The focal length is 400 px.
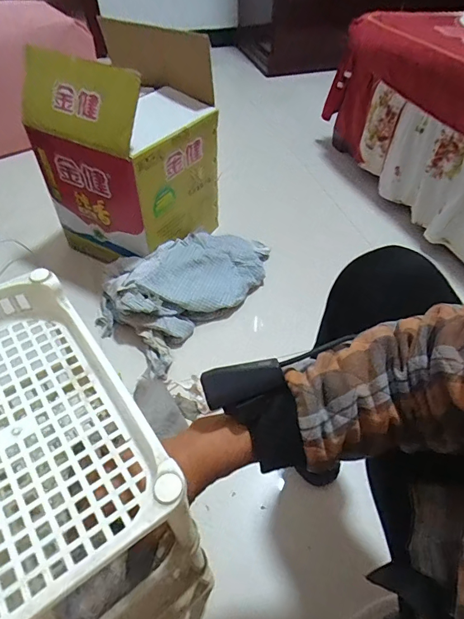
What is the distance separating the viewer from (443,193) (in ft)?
3.329

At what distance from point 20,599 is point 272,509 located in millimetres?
485

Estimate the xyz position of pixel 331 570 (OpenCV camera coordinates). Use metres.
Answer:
(0.159, 0.417, 0.639)

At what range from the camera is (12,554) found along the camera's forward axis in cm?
26.4

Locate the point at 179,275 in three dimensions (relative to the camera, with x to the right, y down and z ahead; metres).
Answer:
(-0.126, -0.081, 0.952)

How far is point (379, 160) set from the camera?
50.38 inches

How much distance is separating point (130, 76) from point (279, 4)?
5.114 ft

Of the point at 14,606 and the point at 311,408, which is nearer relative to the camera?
the point at 14,606

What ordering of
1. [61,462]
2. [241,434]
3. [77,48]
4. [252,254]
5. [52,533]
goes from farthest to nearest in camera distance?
[77,48] > [252,254] > [241,434] > [61,462] > [52,533]

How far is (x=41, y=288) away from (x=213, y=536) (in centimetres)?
47.1

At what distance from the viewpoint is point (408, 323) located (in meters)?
0.336

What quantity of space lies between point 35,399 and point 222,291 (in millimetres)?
648

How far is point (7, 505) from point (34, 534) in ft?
0.103

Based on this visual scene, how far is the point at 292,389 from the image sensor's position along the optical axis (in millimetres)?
338

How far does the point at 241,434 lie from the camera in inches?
13.36

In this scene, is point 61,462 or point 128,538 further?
point 61,462

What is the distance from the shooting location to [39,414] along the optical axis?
0.331 meters

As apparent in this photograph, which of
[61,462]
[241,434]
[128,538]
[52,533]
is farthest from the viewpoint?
[241,434]

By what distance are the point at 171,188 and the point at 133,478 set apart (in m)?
0.764

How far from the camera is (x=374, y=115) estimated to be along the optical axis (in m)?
1.173

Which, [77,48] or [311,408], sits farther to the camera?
[77,48]

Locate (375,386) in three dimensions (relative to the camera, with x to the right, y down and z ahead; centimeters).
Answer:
(11.6, 6.2, 32.2)

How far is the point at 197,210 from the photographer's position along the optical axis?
106.8 centimetres
